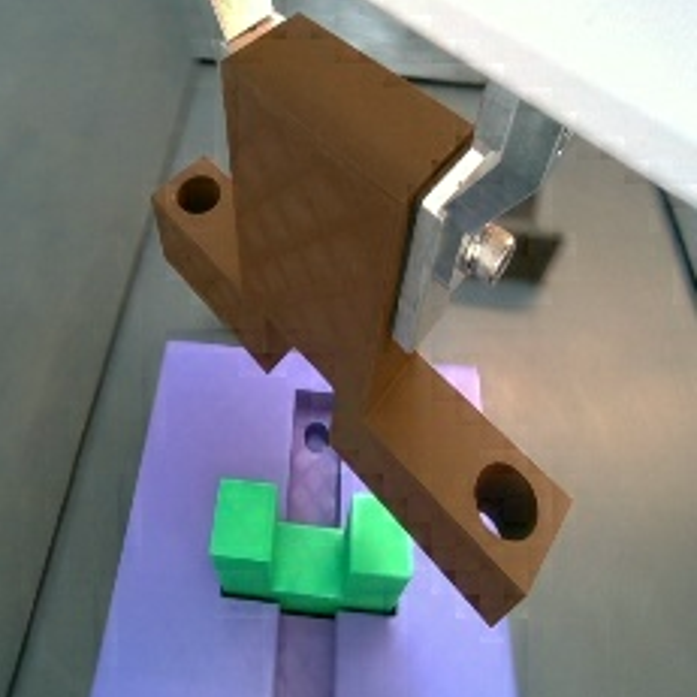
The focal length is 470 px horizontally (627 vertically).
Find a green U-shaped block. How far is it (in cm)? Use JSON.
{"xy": [369, 562], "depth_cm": 23.2}
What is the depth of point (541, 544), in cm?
14.9
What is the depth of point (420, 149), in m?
0.117
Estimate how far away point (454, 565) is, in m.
0.165
